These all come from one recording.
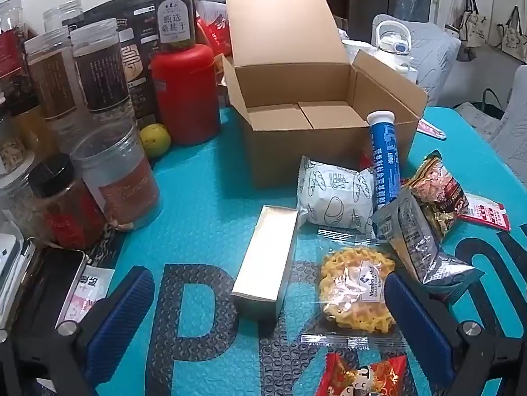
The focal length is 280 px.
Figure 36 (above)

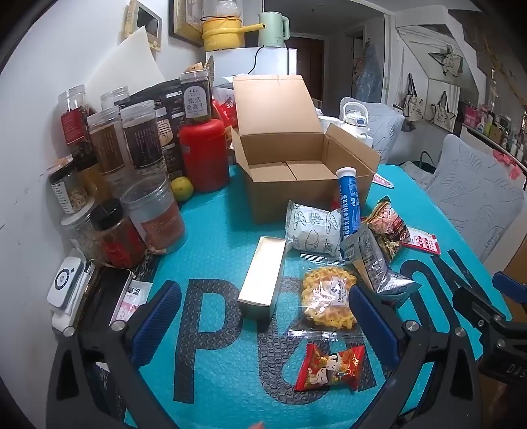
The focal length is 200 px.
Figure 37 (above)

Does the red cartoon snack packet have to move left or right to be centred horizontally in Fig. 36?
left

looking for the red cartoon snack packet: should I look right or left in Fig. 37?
right

